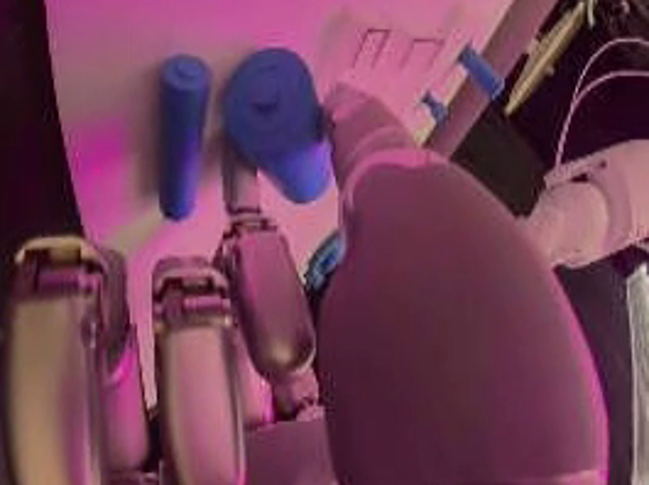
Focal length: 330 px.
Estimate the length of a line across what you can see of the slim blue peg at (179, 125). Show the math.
Real size ≈ 4.9 cm
Endpoints: (170, 219), (186, 58)
Size in the image = √((186 - 170)² + (219 - 58)²) = 162 px
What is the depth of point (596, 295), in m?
2.118
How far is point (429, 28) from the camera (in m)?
0.193
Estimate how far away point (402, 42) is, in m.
0.147
